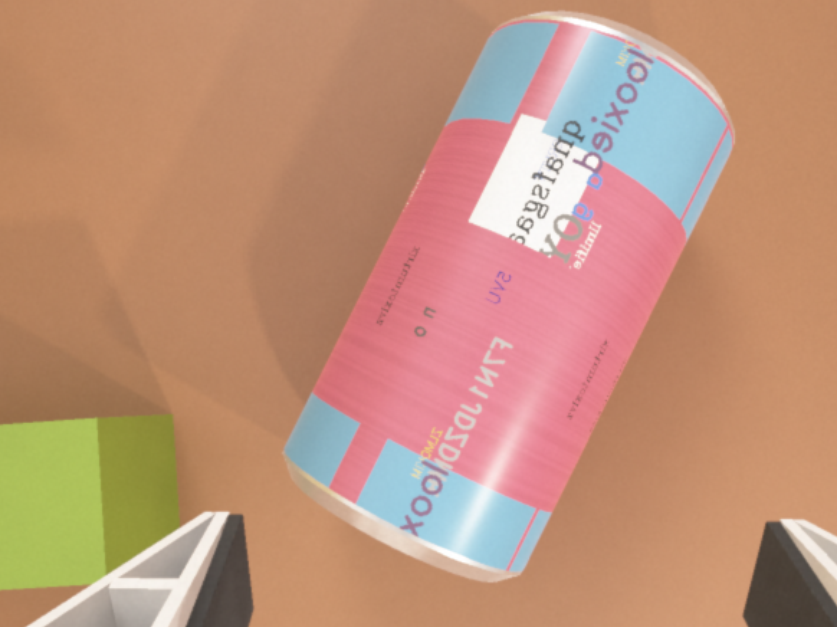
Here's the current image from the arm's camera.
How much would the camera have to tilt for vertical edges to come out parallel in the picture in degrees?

83

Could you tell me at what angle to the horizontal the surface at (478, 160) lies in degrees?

35

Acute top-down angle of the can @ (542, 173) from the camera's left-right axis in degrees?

64

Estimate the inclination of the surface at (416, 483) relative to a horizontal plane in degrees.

2

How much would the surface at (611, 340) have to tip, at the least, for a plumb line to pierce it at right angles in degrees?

48

